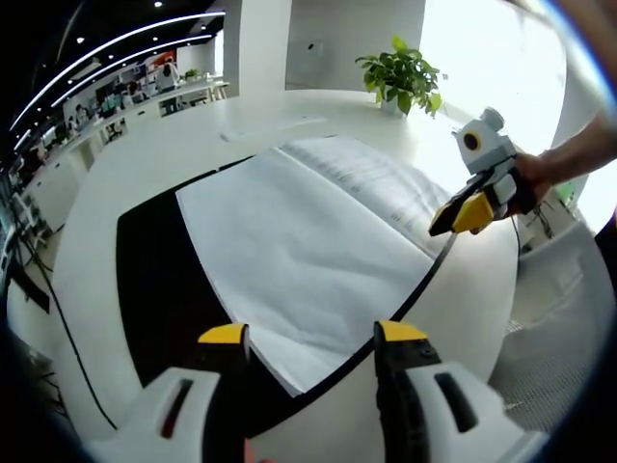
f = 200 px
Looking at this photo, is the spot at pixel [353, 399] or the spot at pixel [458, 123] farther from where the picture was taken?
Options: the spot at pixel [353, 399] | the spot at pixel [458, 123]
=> the spot at pixel [458, 123]
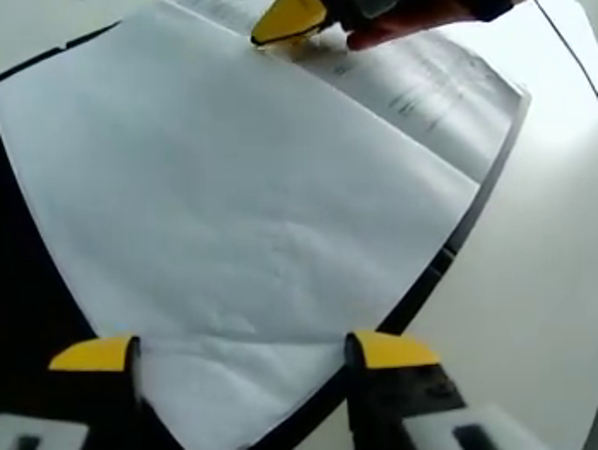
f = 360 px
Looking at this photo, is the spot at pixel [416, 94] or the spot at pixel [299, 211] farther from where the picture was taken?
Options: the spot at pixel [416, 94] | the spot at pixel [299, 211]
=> the spot at pixel [416, 94]
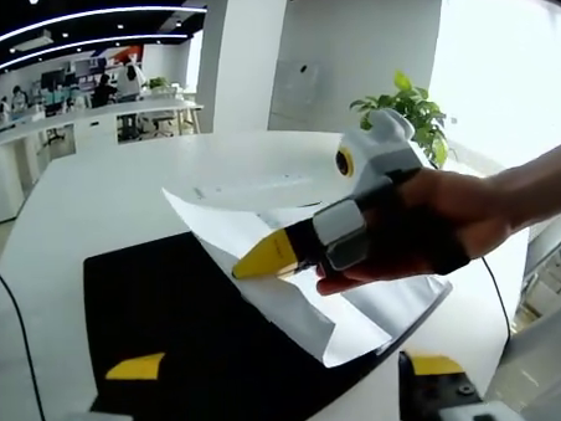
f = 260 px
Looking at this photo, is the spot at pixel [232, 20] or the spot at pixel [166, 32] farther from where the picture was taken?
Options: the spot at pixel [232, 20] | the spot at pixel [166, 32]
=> the spot at pixel [166, 32]
